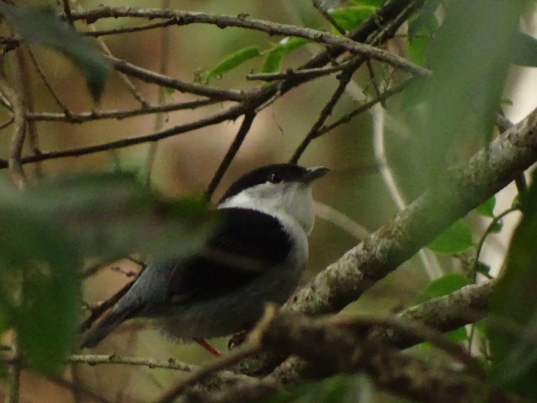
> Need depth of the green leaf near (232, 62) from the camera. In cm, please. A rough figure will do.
32 centimetres.
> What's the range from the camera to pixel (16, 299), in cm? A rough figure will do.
18 centimetres.
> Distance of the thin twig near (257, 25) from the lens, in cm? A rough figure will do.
30 centimetres.
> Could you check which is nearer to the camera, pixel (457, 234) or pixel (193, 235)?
Pixel (193, 235).
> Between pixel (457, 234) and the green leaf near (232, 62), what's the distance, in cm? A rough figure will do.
10 centimetres.
